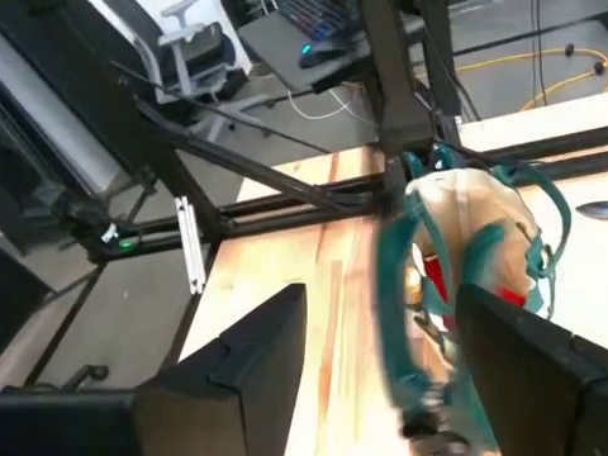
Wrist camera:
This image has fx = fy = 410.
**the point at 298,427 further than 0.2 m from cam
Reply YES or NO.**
YES.

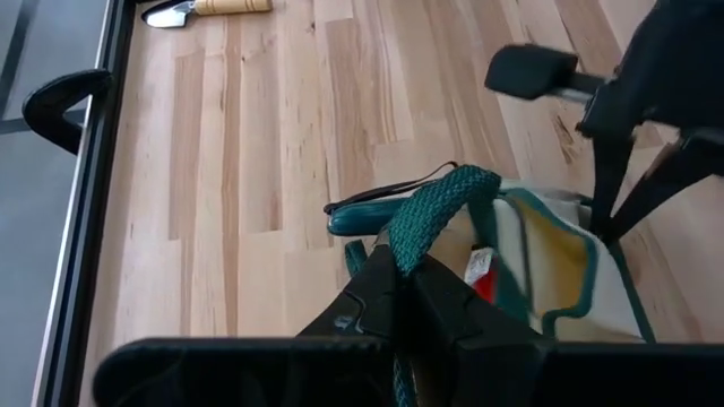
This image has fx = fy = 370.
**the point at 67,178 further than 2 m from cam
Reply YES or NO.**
NO.

